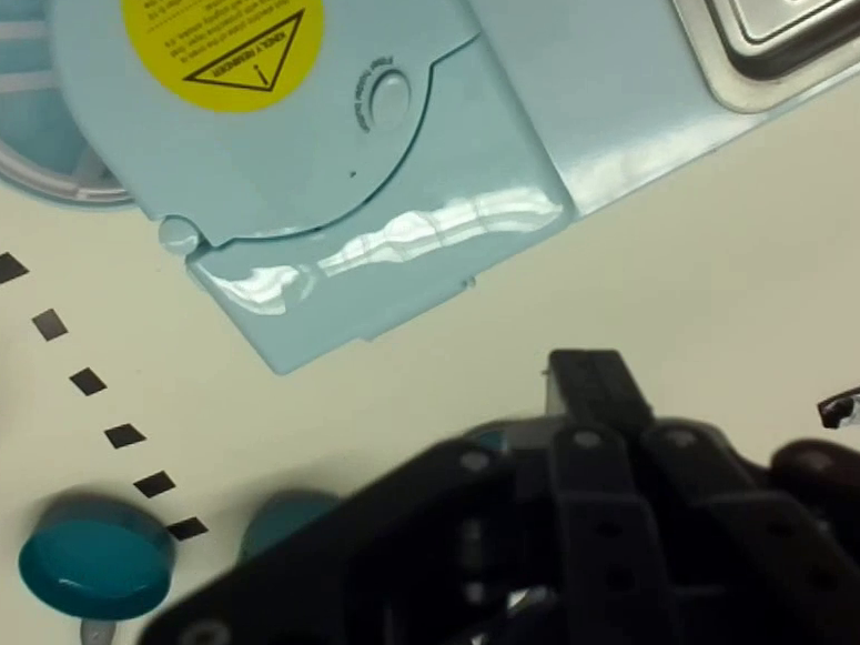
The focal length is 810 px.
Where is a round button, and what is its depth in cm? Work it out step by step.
Position in the image: (390, 100)
Opposite edges: (390, 71), (390, 129)
Apparent span = 129 - 71 = 58 px
Physical span ~ 1.9 cm
Depth = focal length * physical span / apparent span = 810 * 1.9 / 58 = 26.5 cm
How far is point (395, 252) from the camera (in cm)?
30.6
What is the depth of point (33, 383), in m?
0.580
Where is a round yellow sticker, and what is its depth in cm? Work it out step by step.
Position in the image: (222, 2)
Opposite edges: (122, 7), (322, 7)
Apparent span = 322 - 122 = 200 px
Physical span ~ 6.4 cm
Depth = focal length * physical span / apparent span = 810 * 6.4 / 200 = 25.9 cm
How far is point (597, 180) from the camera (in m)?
0.297
